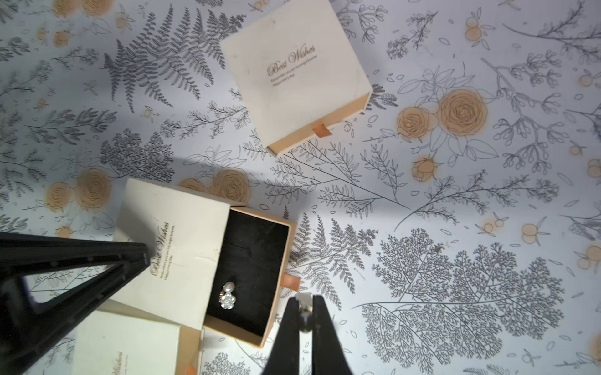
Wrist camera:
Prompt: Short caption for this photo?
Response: Cream gift boxes on a botanical-print surface

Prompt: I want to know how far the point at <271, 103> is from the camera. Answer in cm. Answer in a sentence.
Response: The camera sees the point at <271, 103> at a depth of 16.2 cm.

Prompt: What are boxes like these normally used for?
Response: They are used to store or gift small items such as jewelry.

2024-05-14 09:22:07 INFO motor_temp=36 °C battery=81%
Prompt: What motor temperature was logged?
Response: 36 °C

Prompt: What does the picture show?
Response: Cream "Best Wishes" boxes sit on a white surface printed with plants and orange flowers, one of them open with sparkly jewelry inside, and black gripper parts show at the edges.

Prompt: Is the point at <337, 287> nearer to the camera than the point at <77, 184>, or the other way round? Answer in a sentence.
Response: For the point at <77, 184> versus the point at <337, 287>, closer to the camera is the point at <337, 287>.

